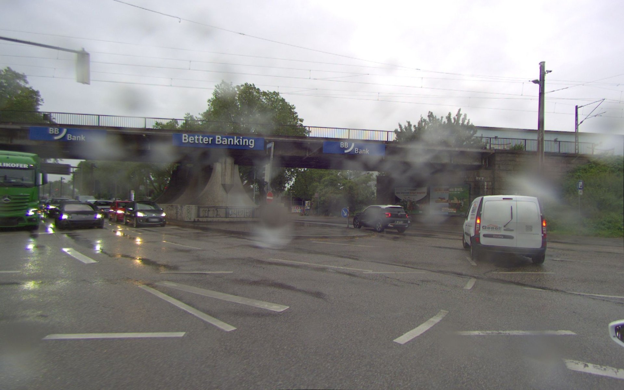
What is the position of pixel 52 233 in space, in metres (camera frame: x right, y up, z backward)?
(-11.03, -1.48, -13.46)

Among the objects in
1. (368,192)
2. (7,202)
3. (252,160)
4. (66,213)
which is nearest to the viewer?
(7,202)

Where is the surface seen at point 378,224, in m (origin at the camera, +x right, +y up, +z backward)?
(3.79, -1.55, -19.05)

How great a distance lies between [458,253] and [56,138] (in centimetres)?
2788

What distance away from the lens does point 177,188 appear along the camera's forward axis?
104 ft

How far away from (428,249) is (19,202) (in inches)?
743

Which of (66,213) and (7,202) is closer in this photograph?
(7,202)

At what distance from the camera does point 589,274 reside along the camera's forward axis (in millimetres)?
6923

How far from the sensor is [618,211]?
872 inches

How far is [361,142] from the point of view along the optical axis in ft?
83.3

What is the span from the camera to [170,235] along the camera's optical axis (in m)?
13.6

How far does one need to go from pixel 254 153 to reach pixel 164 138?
276 inches

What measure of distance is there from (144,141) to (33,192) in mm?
9518

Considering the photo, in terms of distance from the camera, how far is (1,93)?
43.8m

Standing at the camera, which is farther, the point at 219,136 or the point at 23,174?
the point at 219,136

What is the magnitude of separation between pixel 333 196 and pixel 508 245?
1294 inches

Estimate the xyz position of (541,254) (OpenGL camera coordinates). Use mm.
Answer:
(5543, -1354, -7821)

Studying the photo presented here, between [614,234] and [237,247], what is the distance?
2287cm

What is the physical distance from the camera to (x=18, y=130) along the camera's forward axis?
77.0ft

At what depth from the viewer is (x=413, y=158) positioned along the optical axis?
89.2 feet

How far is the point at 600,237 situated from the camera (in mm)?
18496

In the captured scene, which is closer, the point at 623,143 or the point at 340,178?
the point at 340,178

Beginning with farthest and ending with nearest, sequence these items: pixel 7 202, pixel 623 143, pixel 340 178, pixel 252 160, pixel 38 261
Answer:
pixel 623 143 > pixel 340 178 > pixel 252 160 > pixel 7 202 > pixel 38 261
